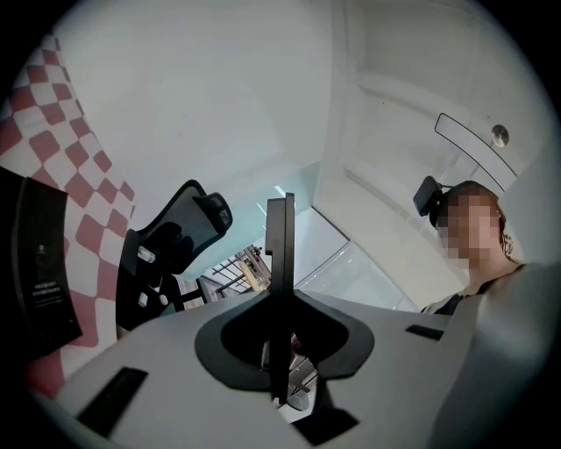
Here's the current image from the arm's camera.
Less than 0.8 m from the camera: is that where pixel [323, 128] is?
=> no
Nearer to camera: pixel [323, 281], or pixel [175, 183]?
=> pixel [175, 183]
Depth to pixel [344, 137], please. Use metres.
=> roughly 1.86 m
